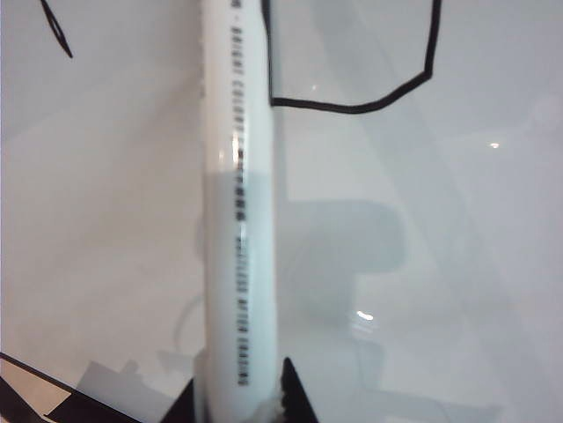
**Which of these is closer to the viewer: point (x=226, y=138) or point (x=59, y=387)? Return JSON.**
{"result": "point (x=226, y=138)"}

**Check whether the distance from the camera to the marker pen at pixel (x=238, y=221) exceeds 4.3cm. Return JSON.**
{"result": true}

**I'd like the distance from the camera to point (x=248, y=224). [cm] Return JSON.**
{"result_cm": 7.7}

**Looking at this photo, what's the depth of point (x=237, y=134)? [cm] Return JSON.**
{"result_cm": 7.4}

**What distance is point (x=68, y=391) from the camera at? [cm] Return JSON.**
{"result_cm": 46.8}

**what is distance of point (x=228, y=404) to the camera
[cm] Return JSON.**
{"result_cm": 7.8}

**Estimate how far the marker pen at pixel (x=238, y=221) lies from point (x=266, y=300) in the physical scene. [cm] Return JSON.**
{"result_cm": 1.7}

